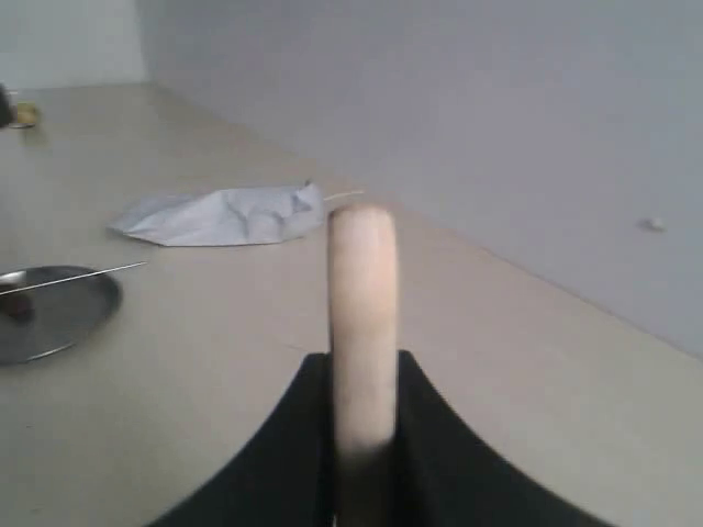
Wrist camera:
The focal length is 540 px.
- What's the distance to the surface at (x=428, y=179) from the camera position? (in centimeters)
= 87.8
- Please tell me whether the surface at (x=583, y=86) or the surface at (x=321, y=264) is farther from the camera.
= surface at (x=321, y=264)
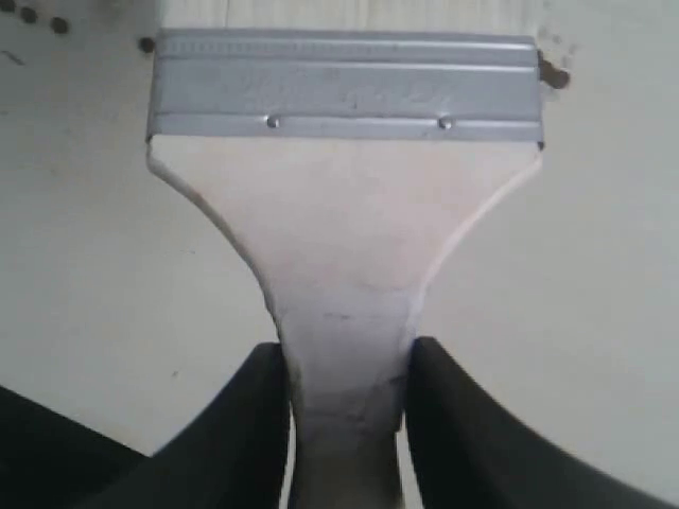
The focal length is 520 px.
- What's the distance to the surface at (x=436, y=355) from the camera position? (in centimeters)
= 9.3
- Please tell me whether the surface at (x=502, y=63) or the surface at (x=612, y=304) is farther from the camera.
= surface at (x=612, y=304)
